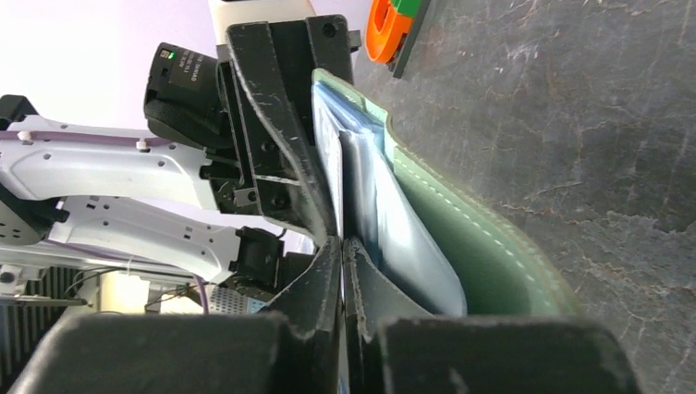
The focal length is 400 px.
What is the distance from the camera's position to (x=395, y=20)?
15.80 inches

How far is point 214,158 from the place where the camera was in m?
0.316

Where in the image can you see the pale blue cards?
[391,215]

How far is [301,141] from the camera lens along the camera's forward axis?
17.4 centimetres

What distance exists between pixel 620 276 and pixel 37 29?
848mm

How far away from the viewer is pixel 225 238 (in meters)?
0.511

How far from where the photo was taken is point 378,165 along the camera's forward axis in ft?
0.429

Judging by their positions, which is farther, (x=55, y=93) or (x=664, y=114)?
(x=55, y=93)

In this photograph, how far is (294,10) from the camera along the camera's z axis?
216 mm

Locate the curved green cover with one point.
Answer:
[483, 252]

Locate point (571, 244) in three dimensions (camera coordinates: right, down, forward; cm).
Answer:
(9.9, 2.1, 17.6)

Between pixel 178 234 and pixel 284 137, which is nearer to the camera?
pixel 284 137

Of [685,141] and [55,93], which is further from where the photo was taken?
[55,93]

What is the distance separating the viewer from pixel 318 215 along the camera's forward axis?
0.160 meters

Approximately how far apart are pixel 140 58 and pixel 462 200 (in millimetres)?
740

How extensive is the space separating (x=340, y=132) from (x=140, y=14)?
0.689m

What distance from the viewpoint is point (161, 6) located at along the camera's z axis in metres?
0.667

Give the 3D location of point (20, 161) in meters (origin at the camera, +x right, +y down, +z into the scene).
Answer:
(-0.270, -0.029, 0.325)

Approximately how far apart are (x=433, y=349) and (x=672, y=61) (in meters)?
0.172
